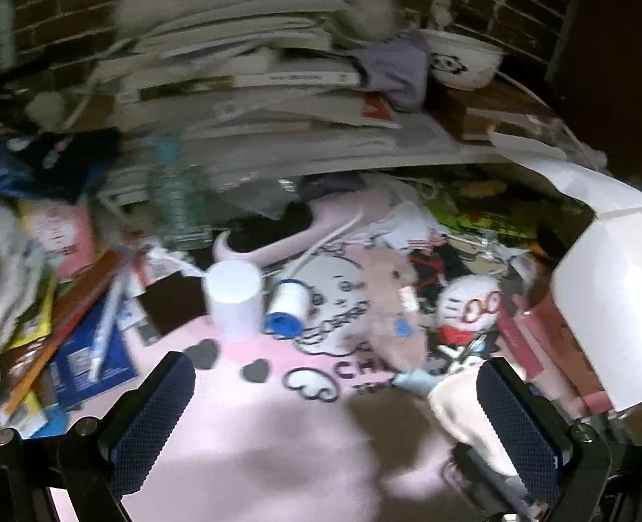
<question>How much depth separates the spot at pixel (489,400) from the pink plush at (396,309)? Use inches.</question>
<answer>6.1 inches</answer>
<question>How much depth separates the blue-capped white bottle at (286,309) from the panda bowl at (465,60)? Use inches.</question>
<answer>2.8 inches</answer>
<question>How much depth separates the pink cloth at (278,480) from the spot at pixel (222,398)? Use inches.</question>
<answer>1.4 inches</answer>
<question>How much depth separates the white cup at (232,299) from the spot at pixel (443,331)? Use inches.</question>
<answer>1.3 inches</answer>
